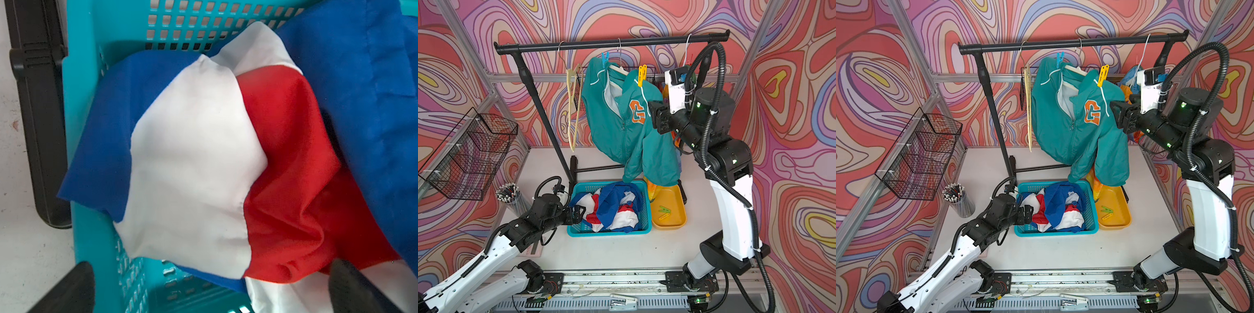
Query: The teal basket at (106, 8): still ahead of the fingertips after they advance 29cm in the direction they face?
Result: no
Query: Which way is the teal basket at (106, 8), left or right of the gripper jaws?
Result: left
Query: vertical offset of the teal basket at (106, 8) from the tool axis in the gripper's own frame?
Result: up by 6.9cm
